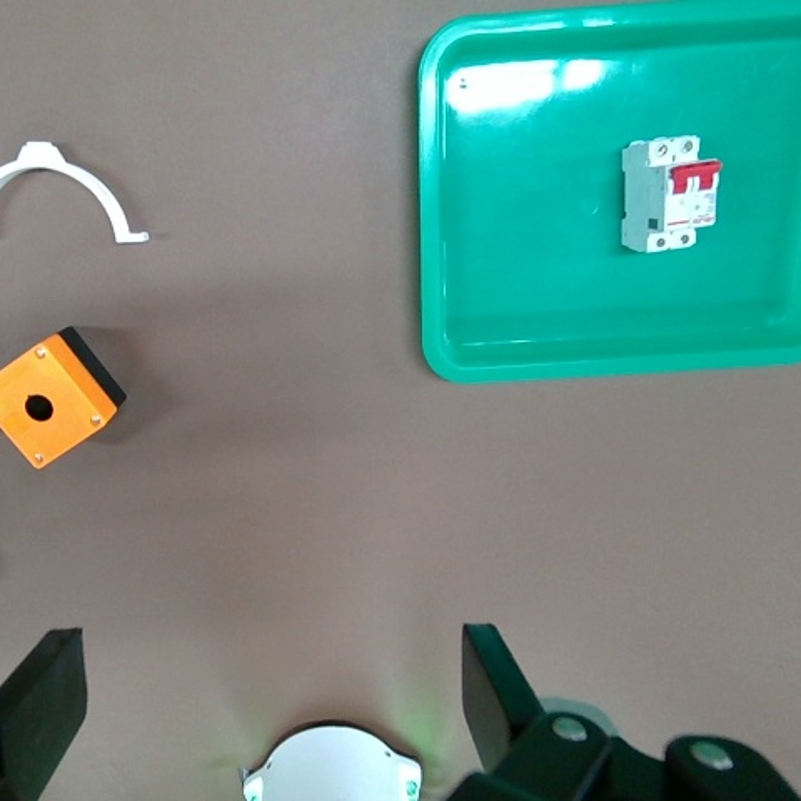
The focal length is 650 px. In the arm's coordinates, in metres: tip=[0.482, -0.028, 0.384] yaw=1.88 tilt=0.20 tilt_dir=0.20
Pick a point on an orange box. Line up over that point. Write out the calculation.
Orange box: at (54, 396)
Spot straight below the gripper: (307, 328)
Error right in the image ≈ -0.191 m
Error up in the image ≈ -0.036 m
Image right, in the arm's axes = (cos(yaw), sin(yaw)) = (cos(1.88), sin(1.88)) = (-0.304, 0.953)
Image up, in the arm's axes = (-sin(yaw), cos(yaw)) = (-0.953, -0.304)
Move = error right * image right + error up * image up = -0.191 * (-0.304, 0.953) + (-0.036) * (-0.953, -0.304) = (0.092, -0.171) m
Target = tip + move = (0.482, -0.028) + (0.092, -0.171) = (0.574, -0.199) m
Length of the move = sqrt(0.092^2 + (-0.171)^2) = 0.194 m
Already lined up (within 0.02 m)? 0.194 >= 0.02, so no
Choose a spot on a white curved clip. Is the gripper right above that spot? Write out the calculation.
White curved clip: at (35, 154)
Spot straight below the gripper: (307, 328)
Error right in the image ≈ -0.200 m
Error up in the image ≈ 0.139 m
Image right, in the arm's axes = (cos(yaw), sin(yaw)) = (cos(1.88), sin(1.88)) = (-0.304, 0.953)
Image up, in the arm's axes = (-sin(yaw), cos(yaw)) = (-0.953, -0.304)
Move = error right * image right + error up * image up = -0.200 * (-0.304, 0.953) + 0.139 * (-0.953, -0.304) = (-0.072, -0.233) m
Target = tip + move = (0.482, -0.028) + (-0.072, -0.233) = (0.410, -0.261) m
Length of the move = sqrt((-0.072)^2 + (-0.233)^2) = 0.244 m
Lined up (within 0.02 m)? 0.244 >= 0.02, so no
